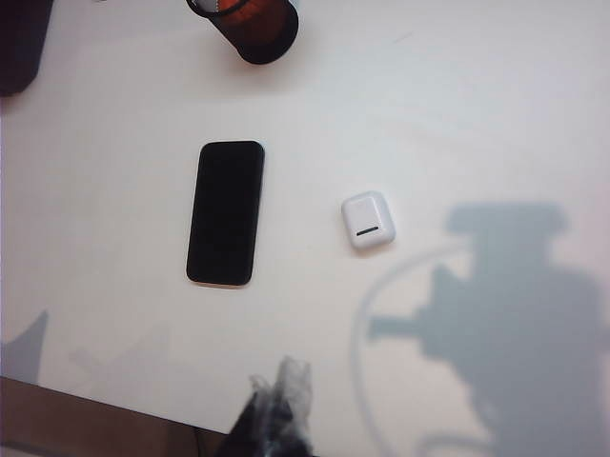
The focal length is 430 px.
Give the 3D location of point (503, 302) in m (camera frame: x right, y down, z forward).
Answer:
(0.168, 0.065, 0.378)

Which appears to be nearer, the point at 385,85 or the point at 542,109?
the point at 542,109

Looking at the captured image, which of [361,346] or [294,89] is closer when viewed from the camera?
[361,346]

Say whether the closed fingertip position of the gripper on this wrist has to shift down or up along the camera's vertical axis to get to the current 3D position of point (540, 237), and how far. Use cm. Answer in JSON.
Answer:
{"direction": "up", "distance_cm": 2.8}

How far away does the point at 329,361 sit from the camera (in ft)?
1.396

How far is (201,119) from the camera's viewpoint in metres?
0.536

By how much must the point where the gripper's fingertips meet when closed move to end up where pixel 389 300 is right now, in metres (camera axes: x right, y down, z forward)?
(0.084, 0.033, 0.318)

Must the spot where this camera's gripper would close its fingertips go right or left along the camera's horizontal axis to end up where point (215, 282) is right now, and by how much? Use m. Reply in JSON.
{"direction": "left", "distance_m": 0.095}

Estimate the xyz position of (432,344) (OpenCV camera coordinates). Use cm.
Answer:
(11.0, 10.6, 39.4)

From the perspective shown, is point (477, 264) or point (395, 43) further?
point (395, 43)

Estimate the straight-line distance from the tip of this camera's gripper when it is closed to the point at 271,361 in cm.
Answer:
36.8

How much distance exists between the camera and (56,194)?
60.9 centimetres

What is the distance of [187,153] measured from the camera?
535 mm

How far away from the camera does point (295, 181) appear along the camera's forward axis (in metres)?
0.473

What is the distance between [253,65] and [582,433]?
0.490 m

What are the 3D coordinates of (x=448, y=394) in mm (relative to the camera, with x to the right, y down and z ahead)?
(121, 147, 382)

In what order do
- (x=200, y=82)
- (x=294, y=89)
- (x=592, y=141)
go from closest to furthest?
(x=592, y=141), (x=294, y=89), (x=200, y=82)

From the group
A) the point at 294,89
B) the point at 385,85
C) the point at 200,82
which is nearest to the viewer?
the point at 385,85

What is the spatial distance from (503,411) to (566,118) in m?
0.259

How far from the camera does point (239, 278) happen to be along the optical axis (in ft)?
1.533

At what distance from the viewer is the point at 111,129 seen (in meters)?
0.591

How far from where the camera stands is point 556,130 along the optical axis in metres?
0.385

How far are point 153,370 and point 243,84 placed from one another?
351mm

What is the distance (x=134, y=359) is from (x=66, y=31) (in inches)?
19.96

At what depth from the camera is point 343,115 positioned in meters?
0.464

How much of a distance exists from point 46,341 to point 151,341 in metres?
0.172

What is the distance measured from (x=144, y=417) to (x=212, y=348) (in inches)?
4.71
